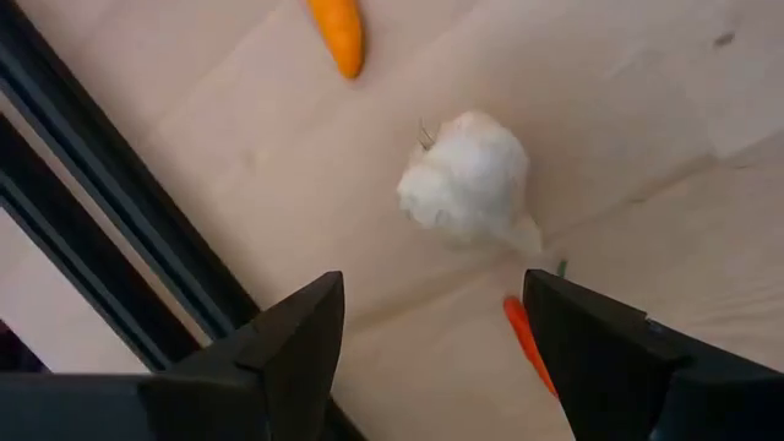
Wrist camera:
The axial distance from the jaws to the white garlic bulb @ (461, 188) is 2.6 centimeters.
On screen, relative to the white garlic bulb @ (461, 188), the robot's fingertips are lower.
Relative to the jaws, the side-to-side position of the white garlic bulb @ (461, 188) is 1.1 centimeters to the right.
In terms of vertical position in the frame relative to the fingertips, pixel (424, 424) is further down.
